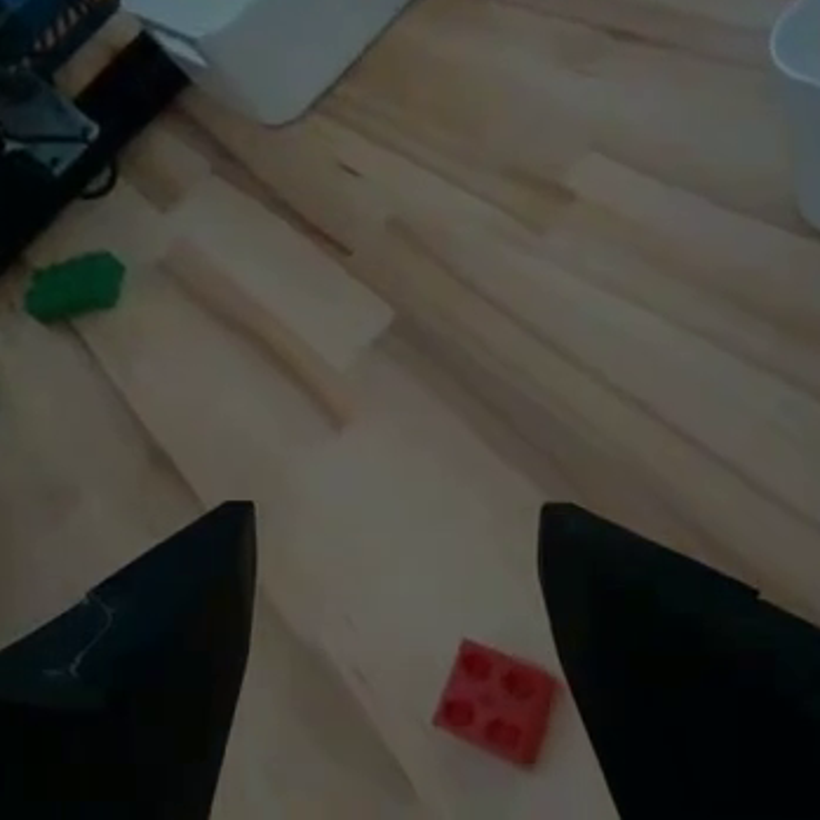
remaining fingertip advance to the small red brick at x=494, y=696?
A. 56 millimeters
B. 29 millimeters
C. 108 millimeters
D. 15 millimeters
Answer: C.
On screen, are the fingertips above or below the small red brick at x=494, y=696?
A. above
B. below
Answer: A.
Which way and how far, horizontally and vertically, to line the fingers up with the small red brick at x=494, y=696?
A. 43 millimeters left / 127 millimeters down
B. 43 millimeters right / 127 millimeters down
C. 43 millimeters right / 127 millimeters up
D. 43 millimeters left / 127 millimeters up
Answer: B.
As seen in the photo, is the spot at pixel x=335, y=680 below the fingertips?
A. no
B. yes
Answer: B.
